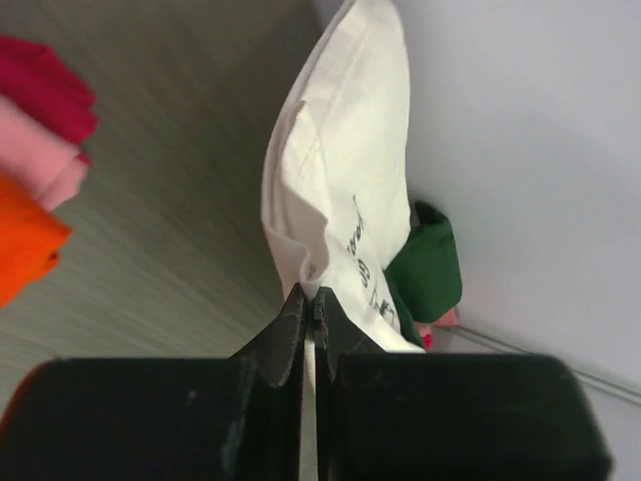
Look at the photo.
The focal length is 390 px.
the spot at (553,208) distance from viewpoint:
20.7 in
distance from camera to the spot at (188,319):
15.8 in
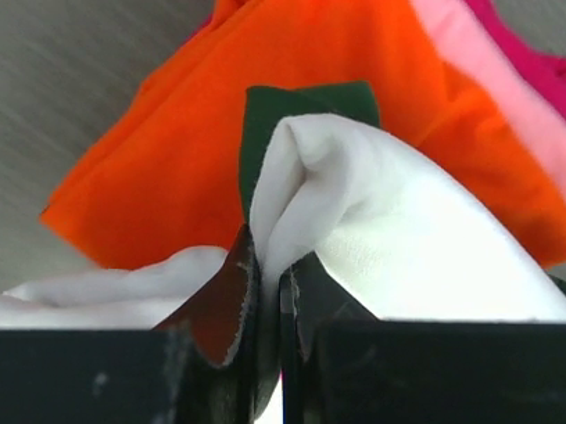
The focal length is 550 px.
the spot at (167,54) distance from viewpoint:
11.3 in
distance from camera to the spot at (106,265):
10.7 in
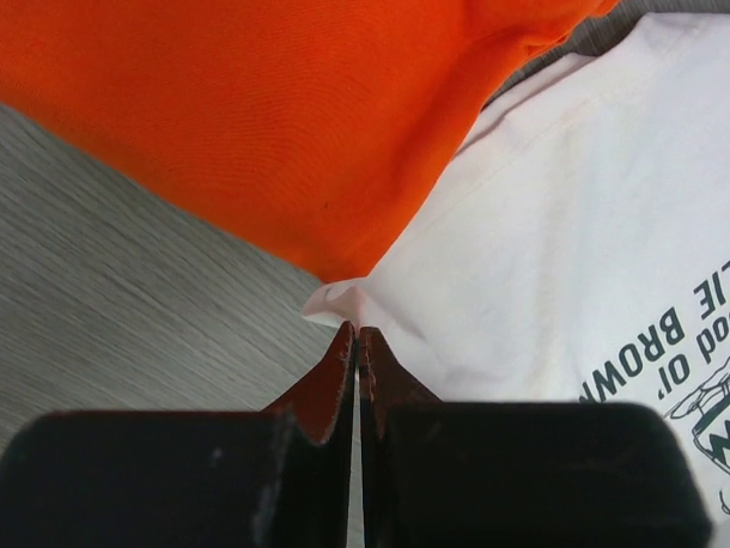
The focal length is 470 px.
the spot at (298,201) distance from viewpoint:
6.2 in
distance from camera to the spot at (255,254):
8.3 in
